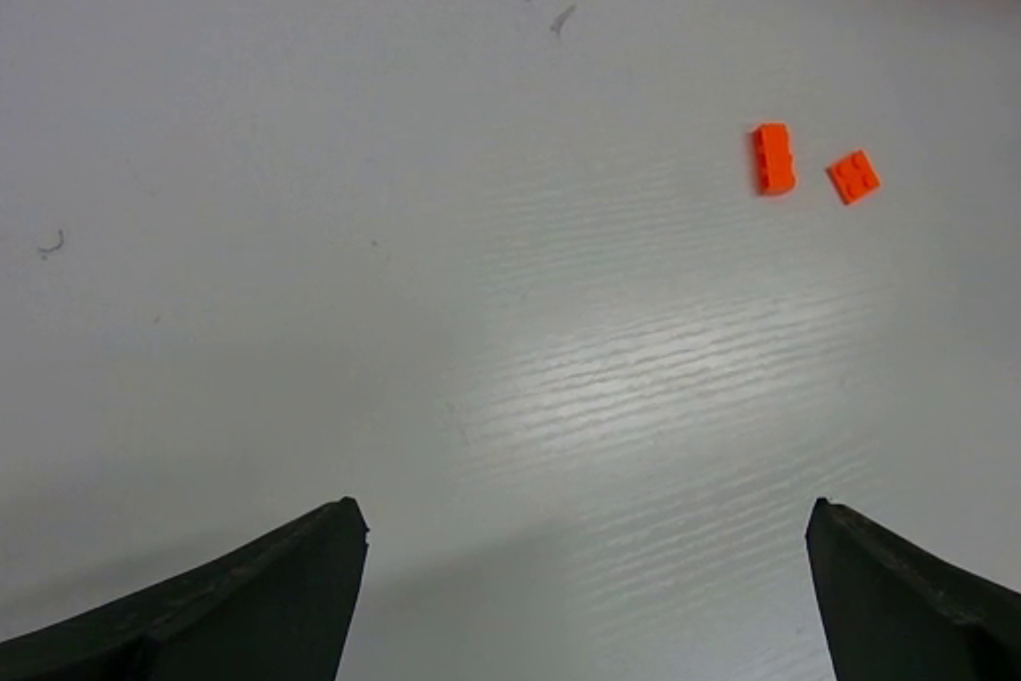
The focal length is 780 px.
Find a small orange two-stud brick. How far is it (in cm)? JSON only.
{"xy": [771, 137], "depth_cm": 27.7}
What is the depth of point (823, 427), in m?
0.283
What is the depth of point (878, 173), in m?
0.296
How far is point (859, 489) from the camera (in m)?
0.286
